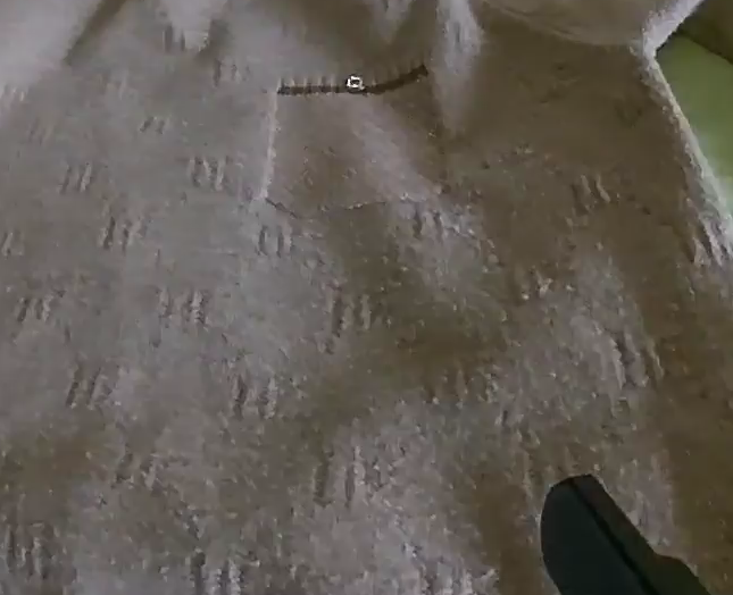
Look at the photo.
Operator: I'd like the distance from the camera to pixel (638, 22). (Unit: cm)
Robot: That's 28.7 centimetres.
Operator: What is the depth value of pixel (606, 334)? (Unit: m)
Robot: Close to 0.225 metres.
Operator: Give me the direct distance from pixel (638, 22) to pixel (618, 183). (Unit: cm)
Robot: roughly 8.6 centimetres
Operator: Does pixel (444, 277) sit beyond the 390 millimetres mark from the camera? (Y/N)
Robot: N
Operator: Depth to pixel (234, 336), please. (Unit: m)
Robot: The depth is 0.256 metres.
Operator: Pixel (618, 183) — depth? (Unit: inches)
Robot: That's 10.3 inches.
